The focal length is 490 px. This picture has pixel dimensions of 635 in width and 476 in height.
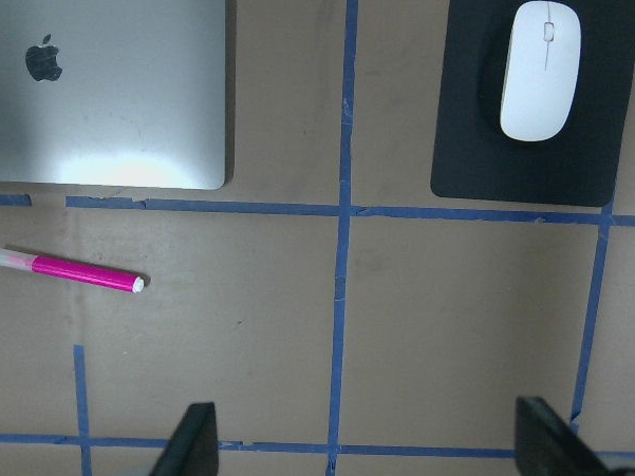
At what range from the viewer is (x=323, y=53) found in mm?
415

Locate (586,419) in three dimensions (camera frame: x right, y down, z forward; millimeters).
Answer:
(267, 180, 481)

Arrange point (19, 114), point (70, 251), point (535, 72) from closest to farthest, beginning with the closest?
1. point (535, 72)
2. point (19, 114)
3. point (70, 251)

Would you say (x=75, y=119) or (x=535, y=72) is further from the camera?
(x=75, y=119)

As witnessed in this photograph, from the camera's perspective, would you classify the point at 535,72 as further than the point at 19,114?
No

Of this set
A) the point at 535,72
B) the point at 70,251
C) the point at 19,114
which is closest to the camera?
the point at 535,72

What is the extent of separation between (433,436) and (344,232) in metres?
0.225

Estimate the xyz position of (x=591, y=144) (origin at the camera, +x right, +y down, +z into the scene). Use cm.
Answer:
(24.1, -8.3, 42.7)

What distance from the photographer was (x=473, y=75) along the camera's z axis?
1.368 feet

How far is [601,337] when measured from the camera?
0.464 meters

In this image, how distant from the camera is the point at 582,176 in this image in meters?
0.433

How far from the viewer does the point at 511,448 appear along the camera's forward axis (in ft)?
1.601

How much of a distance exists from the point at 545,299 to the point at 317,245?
220mm

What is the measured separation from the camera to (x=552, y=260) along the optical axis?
1.473 ft

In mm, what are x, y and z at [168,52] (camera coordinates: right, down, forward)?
(-125, -156, 412)

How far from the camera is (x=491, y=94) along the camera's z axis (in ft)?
1.378

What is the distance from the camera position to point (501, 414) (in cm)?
48.1

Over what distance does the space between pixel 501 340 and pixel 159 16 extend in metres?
0.420

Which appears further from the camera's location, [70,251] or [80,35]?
[70,251]

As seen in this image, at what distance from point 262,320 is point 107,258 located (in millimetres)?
153

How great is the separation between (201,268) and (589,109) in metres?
0.372

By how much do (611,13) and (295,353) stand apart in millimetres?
408

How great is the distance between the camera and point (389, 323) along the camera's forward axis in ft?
1.520
